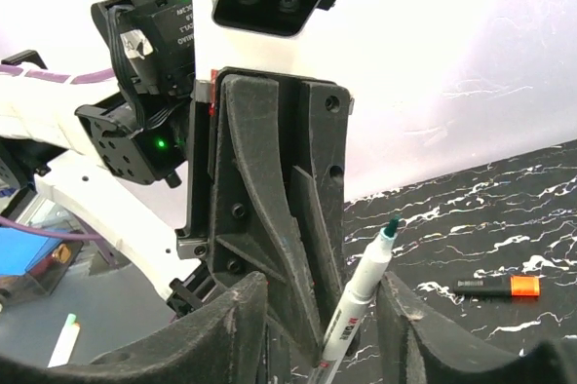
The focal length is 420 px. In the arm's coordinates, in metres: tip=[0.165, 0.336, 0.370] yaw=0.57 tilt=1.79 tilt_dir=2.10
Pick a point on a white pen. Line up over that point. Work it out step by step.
White pen: pixel (359, 291)
Going straight down, the gripper lands at: (330, 314)
Offset right in the picture ≈ 0.015 m
Offset up in the picture ≈ -0.011 m (measured in the arm's xy plane; from this camera angle, the point appears above the landing spot)
Picture right, in the arm's axes = (cos(yaw), sin(yaw)) = (cos(0.57), sin(0.57)) = (0.842, 0.540)
Picture up, in the arm's axes = (-sin(yaw), cos(yaw)) = (-0.540, 0.842)
Move = offset right · picture right + offset up · picture up = 0.015 · (0.842, 0.540) + (-0.011) · (-0.540, 0.842) = (0.019, -0.001) m
New position = tip + move = (0.165, 0.336) + (0.019, -0.001) = (0.184, 0.335) m
Length of the move = √(0.019² + (-0.001)²) = 0.019 m
Lined up before the move (within 0.02 m)? 0.019 < 0.02, so yes
